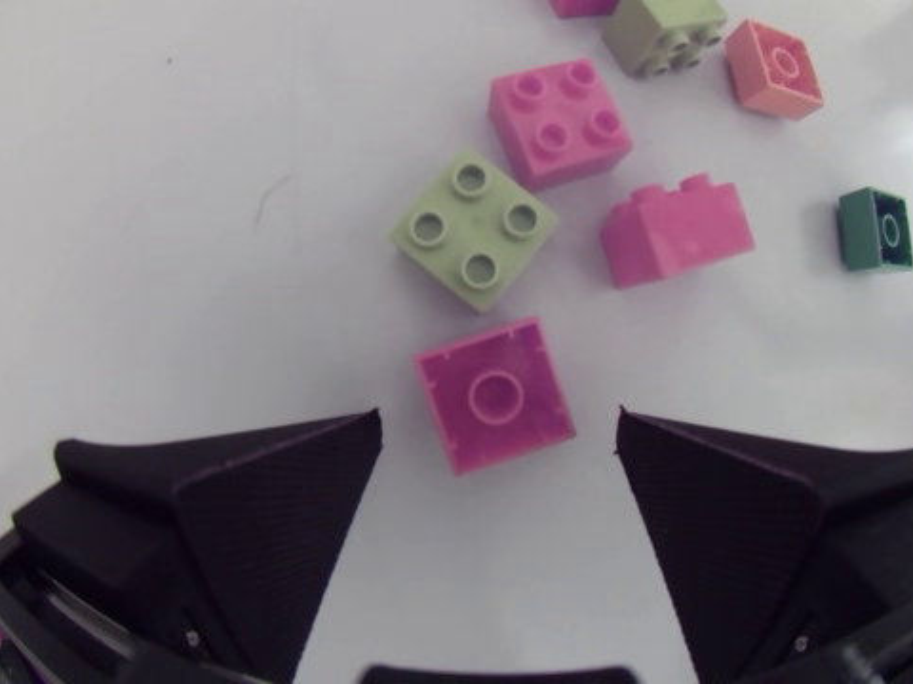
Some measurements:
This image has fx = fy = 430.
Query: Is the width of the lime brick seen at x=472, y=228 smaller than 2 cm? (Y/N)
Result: N.
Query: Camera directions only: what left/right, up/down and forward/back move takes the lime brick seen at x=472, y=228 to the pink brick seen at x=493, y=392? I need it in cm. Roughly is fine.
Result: 1 cm right, then 4 cm down, then 0 cm forward.
